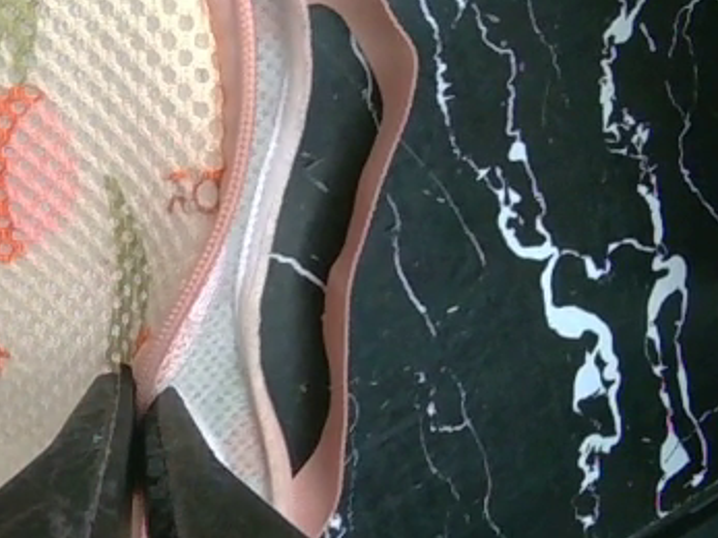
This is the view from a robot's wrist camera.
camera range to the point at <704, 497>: 41 cm
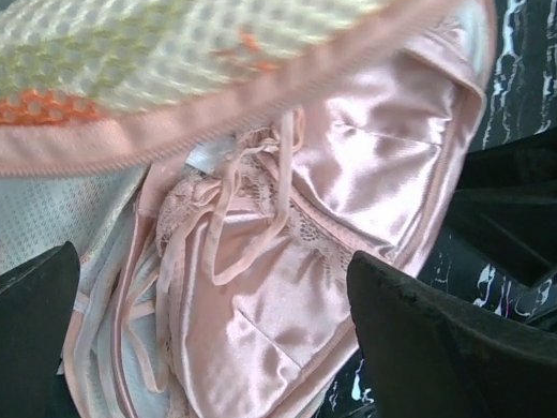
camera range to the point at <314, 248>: 25 cm
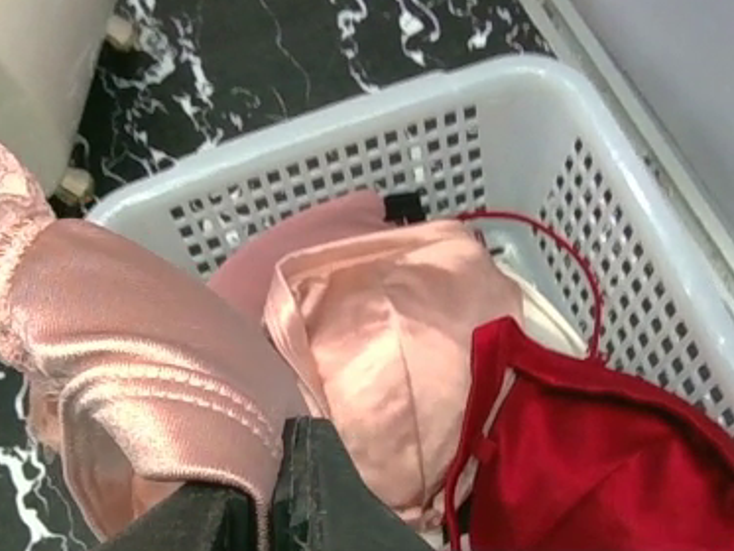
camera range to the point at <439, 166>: 45 cm
